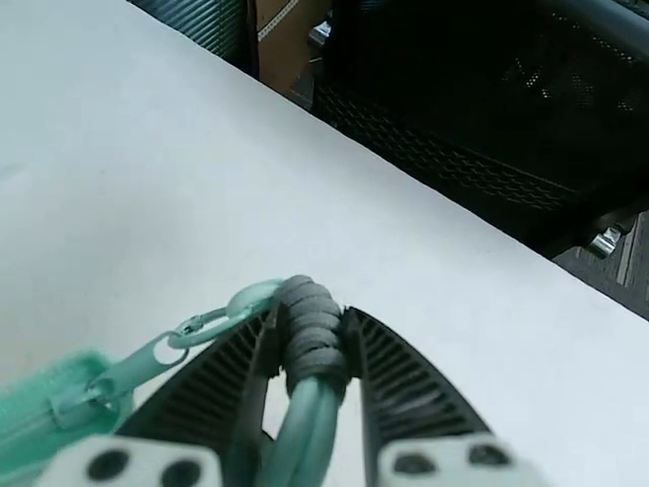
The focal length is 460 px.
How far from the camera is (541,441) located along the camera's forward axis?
0.345 m

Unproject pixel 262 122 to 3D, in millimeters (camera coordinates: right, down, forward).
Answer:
(-62, -105, 395)

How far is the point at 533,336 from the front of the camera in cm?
37.9

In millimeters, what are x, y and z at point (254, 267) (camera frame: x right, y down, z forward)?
(-60, 18, 342)

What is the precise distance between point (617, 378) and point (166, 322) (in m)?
0.362

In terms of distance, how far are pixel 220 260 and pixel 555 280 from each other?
0.289m

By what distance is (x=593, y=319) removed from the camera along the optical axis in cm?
40.0

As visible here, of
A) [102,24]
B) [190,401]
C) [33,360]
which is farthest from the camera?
[102,24]

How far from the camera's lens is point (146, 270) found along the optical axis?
1.056 feet

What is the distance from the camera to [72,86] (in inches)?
14.31

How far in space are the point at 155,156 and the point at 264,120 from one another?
0.315 feet

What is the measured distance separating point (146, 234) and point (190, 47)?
0.185 meters

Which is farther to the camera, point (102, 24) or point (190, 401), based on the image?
point (102, 24)

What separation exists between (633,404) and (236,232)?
352mm

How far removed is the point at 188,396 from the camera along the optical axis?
0.095 meters

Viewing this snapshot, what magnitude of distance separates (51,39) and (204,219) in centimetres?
20.4

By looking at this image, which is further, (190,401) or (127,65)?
(127,65)

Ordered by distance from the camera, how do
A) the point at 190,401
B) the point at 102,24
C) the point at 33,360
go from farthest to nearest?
the point at 102,24, the point at 33,360, the point at 190,401

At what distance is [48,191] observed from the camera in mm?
327

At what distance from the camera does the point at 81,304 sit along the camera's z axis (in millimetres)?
303

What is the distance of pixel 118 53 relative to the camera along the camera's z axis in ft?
1.267

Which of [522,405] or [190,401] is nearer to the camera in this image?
[190,401]

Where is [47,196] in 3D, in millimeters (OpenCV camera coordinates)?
(-203, -34, 325)
